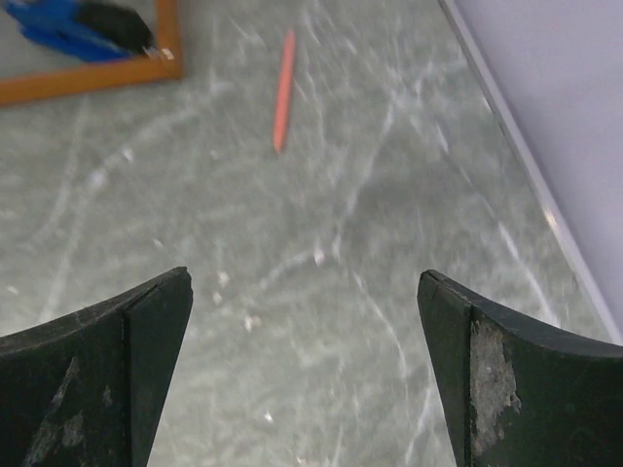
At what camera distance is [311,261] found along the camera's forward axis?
1.013 ft

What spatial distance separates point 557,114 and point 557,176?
0.193ft

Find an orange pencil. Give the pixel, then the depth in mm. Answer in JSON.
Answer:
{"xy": [283, 91], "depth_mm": 363}

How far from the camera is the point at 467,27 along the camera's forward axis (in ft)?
1.487

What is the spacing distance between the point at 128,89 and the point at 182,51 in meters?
0.067

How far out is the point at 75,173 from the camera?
33.5 cm

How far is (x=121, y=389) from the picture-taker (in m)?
0.095

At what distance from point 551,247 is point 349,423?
8.51 inches

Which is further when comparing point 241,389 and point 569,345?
point 241,389

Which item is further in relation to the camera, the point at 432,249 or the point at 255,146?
the point at 255,146

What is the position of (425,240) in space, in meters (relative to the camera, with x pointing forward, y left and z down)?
(0.317, -0.089, 0.008)

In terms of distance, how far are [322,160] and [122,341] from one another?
26.8 cm

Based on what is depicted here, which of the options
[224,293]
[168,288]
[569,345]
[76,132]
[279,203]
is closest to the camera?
[569,345]

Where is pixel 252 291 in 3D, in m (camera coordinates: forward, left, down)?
(0.299, 0.052, 0.047)

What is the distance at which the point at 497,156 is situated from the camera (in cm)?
34.7

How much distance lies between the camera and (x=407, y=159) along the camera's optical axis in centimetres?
34.5

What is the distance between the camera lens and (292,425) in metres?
0.266

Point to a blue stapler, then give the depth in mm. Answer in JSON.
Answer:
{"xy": [77, 26], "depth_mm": 335}

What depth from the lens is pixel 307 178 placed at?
336mm
